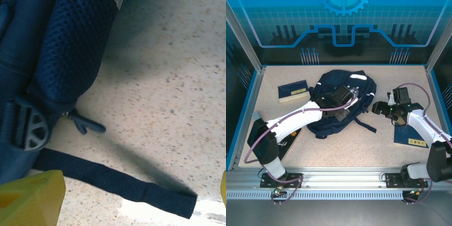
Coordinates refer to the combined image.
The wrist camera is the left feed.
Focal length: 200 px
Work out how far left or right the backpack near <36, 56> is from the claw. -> 2.6 inches to the left.
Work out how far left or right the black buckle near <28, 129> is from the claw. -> 2.7 inches to the left.
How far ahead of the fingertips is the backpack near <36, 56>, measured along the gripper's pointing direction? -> 2.1 inches.
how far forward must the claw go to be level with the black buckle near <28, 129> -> 1.3 inches.
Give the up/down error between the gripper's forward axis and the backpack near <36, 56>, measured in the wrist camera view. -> 1.8 inches up.
